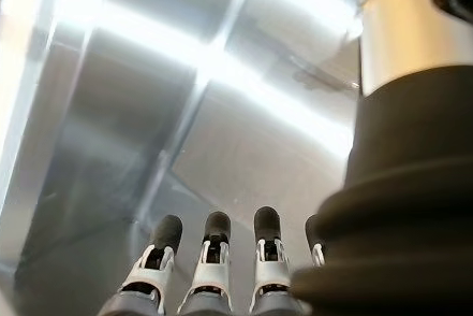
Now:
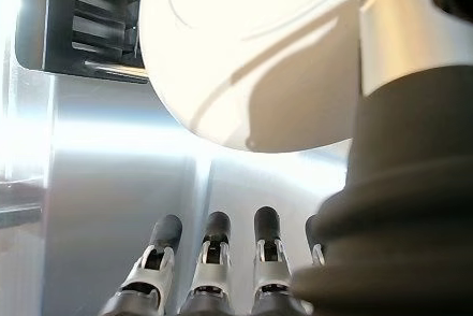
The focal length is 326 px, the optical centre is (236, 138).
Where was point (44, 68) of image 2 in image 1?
out of view
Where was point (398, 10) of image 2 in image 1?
on the gripper
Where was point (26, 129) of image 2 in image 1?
out of view
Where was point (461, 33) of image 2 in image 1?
on the gripper
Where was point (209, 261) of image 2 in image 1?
on the gripper
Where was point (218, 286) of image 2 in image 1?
on the gripper
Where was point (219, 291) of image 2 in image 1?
on the gripper
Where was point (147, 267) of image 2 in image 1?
on the gripper
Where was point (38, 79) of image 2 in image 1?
out of view
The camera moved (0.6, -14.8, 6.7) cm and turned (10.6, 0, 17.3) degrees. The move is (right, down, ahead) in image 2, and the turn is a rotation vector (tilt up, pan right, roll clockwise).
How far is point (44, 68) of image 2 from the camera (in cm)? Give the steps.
Same point in image 1: out of view, so can't triangulate
Estimated depth ≈ 21.5 cm
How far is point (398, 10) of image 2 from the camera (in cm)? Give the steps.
Same point in image 1: it moves with the camera, so can't triangulate
Estimated depth ≈ 7.0 cm
